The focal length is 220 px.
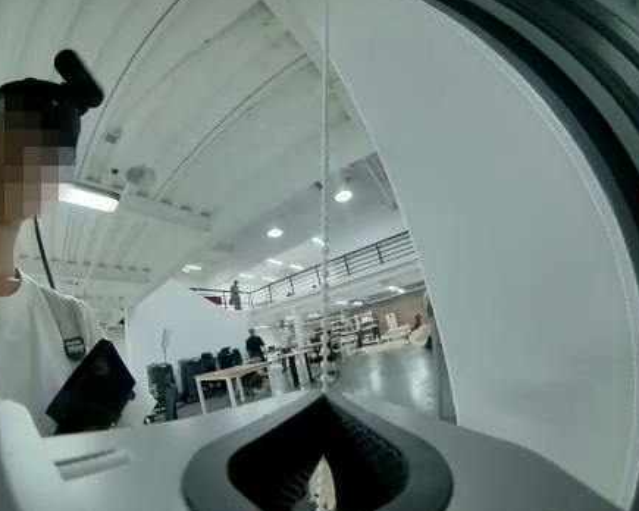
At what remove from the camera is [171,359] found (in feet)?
11.44

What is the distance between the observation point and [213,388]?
11.951 ft

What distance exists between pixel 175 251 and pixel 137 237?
0.49 meters

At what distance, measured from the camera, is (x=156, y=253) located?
2632mm

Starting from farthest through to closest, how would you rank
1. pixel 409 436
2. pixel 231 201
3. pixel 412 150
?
pixel 231 201
pixel 412 150
pixel 409 436

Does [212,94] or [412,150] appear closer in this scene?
[412,150]

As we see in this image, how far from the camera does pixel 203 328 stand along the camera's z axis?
13.409ft

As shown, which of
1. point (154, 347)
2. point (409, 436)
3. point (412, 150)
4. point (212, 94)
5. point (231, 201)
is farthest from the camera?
point (154, 347)

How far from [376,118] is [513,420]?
39.6 cm

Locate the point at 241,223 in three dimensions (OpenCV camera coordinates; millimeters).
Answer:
(-766, -320, 2159)

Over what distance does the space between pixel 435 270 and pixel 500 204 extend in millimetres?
97

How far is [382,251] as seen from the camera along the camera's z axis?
4.26 m

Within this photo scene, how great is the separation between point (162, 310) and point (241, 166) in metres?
3.45

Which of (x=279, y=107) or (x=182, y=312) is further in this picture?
(x=182, y=312)

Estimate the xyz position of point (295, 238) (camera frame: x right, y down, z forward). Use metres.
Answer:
(-0.402, -0.293, 3.820)

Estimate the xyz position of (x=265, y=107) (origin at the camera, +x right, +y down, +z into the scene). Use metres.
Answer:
(-0.364, -0.989, 1.362)

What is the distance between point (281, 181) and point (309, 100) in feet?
2.28

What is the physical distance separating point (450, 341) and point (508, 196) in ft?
0.53

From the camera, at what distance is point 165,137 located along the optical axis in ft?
4.36

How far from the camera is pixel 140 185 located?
1247 millimetres

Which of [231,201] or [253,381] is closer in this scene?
[231,201]

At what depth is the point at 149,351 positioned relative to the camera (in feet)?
10.84

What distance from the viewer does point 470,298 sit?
0.618ft
